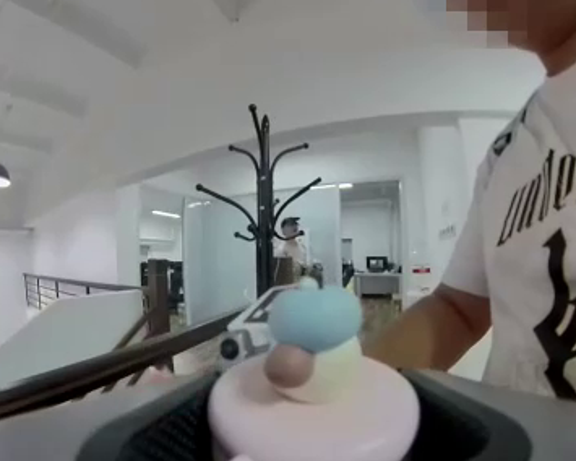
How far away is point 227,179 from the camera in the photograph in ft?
13.038

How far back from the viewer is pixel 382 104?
1.453 metres

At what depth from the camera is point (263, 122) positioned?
2.542ft

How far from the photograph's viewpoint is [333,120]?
158.0 centimetres

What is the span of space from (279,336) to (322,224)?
369.6cm

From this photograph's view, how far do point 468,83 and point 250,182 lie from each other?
10.643 ft

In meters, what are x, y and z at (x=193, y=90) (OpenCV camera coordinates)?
(-0.906, -1.358, 2.162)

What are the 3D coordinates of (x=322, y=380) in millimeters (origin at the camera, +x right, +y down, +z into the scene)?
(9, 40, 57)

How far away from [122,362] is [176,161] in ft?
6.524

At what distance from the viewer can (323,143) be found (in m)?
3.632

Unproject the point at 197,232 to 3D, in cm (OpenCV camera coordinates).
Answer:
(-161.5, 2.6, 424.9)

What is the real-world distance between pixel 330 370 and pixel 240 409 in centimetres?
2.9

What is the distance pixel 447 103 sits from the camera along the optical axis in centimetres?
127.7

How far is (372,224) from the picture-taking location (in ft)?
19.650

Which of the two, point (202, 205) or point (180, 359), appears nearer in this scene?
point (180, 359)

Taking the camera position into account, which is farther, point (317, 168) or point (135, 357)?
point (317, 168)

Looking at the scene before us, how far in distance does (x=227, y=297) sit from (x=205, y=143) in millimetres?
2847

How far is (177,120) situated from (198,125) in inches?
12.52

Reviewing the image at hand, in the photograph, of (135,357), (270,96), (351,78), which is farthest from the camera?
(270,96)

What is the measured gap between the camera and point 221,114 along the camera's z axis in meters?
1.981

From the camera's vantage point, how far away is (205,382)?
71 mm

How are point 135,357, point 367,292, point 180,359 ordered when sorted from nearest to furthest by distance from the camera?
point 135,357 → point 180,359 → point 367,292

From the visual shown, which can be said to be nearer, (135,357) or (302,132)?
(135,357)
